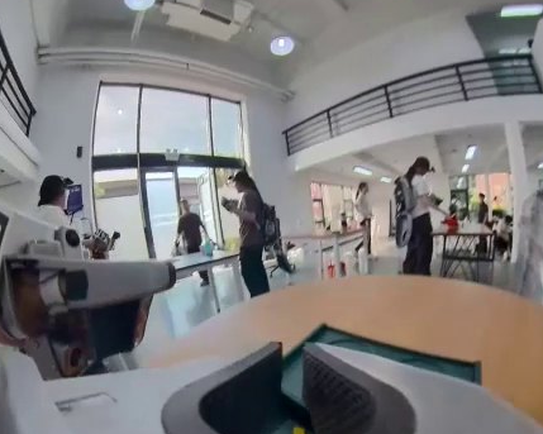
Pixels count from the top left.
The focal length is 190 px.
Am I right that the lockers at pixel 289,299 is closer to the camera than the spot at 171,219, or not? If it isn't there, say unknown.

unknown

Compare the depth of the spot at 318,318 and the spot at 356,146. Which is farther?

the spot at 356,146

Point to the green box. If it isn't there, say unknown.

419,357

